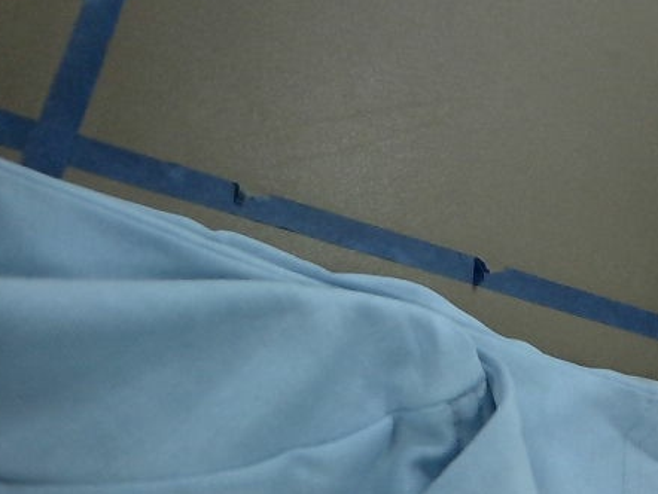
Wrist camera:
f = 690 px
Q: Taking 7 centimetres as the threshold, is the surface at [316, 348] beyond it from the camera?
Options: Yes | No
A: Yes
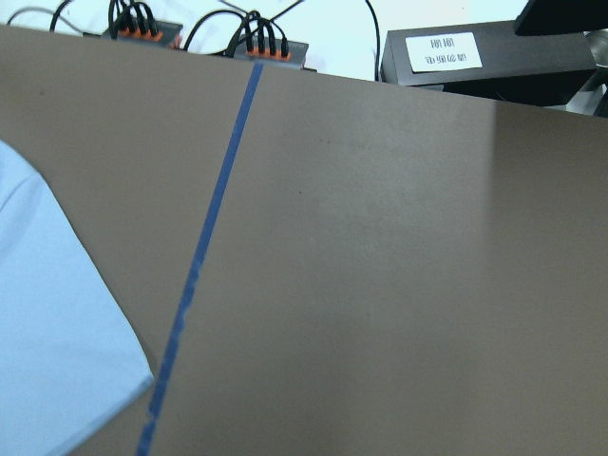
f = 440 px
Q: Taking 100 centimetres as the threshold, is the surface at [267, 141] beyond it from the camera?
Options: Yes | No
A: No
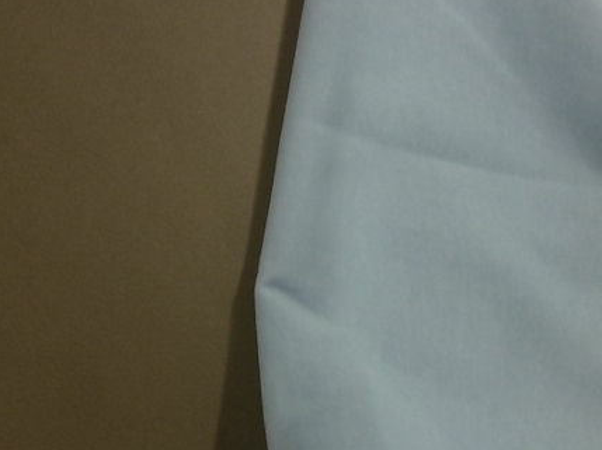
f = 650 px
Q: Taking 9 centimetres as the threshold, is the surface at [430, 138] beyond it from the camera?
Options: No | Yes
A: Yes
